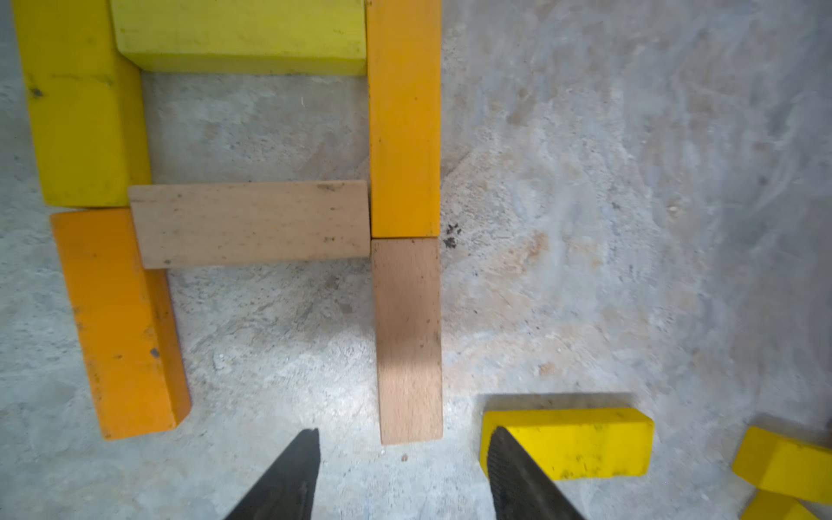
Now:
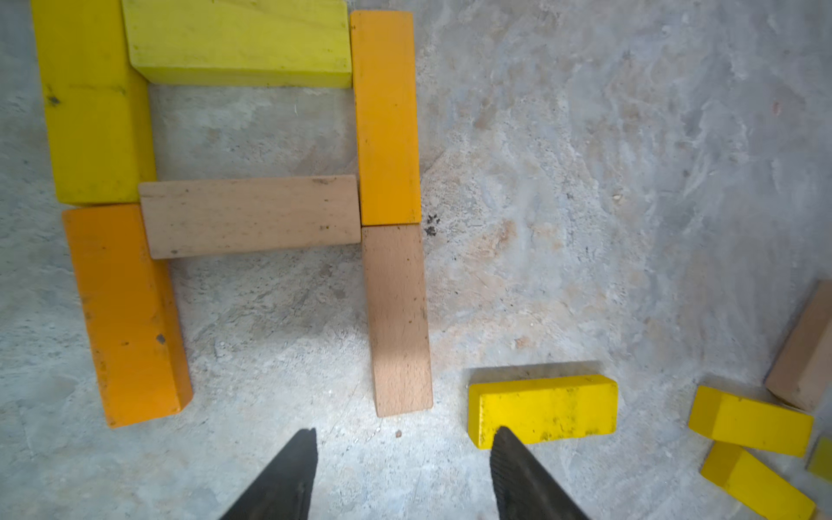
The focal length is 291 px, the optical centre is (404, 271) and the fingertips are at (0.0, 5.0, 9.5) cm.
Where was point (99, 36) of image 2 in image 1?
[82, 17]
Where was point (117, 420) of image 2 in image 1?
[112, 433]
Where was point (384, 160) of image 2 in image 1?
[399, 163]
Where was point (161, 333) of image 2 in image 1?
[155, 347]
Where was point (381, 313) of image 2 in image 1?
[390, 334]
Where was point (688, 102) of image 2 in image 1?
[776, 93]
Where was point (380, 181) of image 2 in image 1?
[393, 187]
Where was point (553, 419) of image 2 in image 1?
[577, 457]
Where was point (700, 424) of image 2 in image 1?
[747, 470]
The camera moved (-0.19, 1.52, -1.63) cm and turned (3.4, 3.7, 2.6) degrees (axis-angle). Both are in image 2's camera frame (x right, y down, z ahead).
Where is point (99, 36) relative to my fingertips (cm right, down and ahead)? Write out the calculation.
Same point in image 1: (82, 17)
Lens distortion: small
Without the rotation = (82, 17) rotated by (-3.4, -3.7, -2.6) degrees = (43, 43)
Shift in x = 43 - 99 = -56 px
Pixels from centre = 43 - 404 = -361 px
Depth = (focal length × move right - pixels from centre × move ahead) / shift = (291 × (-0.19) - (-361) × (-1.63)) / (-56) = (-55.29 - 588.43) / (-56) = -643.72 / (-56) = 11.5 cm
Right of the camera ≈ -12.1 cm
Down from the camera ≈ -8.8 cm
Offset = (right, down, depth) - fingertips = (-12.1, -8.8, 11.5) - (0.0, 5.0, 9.5) = (-12.1, -13.8, 2.0) cm
Between the fingers? no
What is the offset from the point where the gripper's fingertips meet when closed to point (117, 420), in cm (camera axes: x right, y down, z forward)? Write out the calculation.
Same point in image 1: (112, 433)
Lens distortion: small
Without the rotation = (112, 433) rotated by (-3.4, -3.7, -2.6) degrees = (68, 485)
Shift in y = 485 - 420 = 65 px
Pixels from centre = 485 - 271 = 214 px
Depth = (focal length × move down - pixels from centre × move ahead) / shift = (291 × 1.52 - 214 × (-1.63)) / 65 = (442.32 - (-348.82)) / 65 = 791.14 / 65 = 12.2 cm
Right of the camera ≈ -12.1 cm
Down from the camera ≈ 5.8 cm
Offset = (right, down, depth) - fingertips = (-12.1, 5.8, 12.2) - (0.0, 5.0, 9.5) = (-12.1, 0.8, 2.7) cm
Between the fingers? no
